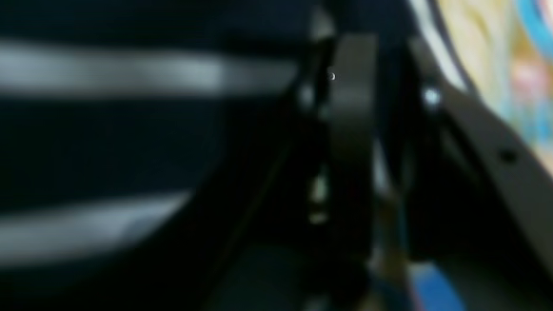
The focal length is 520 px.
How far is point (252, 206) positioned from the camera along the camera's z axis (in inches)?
2.94

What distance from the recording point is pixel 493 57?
0.398ft

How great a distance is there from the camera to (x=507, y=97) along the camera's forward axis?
0.124 m

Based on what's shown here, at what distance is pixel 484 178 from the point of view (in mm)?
72

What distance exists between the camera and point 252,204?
2.95 inches

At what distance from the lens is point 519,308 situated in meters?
0.064
